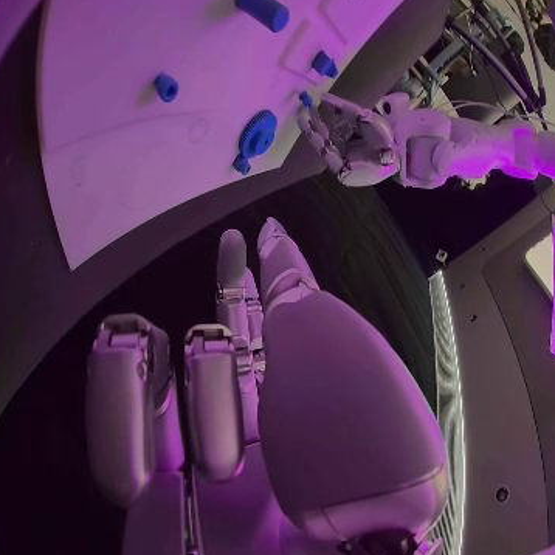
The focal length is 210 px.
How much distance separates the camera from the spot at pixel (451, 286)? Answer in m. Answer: 2.120 meters
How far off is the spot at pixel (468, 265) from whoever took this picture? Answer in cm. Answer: 205.3 centimeters
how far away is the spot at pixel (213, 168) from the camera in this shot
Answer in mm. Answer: 262 millimeters
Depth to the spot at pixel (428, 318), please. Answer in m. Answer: 1.970 meters
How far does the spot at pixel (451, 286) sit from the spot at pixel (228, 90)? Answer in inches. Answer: 118.2 inches
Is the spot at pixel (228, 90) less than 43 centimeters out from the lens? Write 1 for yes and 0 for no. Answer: 1
